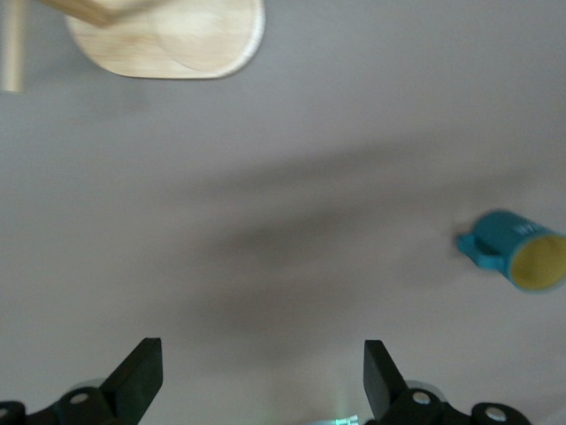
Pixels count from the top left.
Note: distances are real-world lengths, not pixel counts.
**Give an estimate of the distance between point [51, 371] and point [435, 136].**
67.7 centimetres

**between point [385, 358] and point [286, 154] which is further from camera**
point [286, 154]

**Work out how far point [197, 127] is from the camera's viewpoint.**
43.1 centimetres

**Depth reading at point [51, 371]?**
54.5 centimetres

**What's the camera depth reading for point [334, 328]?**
53.4 centimetres

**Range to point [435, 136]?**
44.3 centimetres

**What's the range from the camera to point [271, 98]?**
42.3 centimetres

